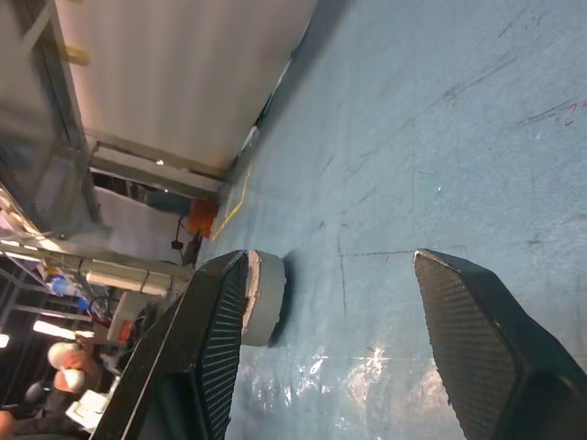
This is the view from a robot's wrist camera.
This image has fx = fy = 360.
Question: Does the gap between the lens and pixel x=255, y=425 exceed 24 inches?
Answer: No

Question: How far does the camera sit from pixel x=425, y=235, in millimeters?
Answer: Approx. 194 millimeters

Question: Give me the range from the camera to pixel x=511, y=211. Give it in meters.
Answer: Approx. 0.148 meters

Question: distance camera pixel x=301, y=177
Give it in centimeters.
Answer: Approx. 42.6 centimeters

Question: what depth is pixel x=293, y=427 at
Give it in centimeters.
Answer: Approx. 27.4 centimeters

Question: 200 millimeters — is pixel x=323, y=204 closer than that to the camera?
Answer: No

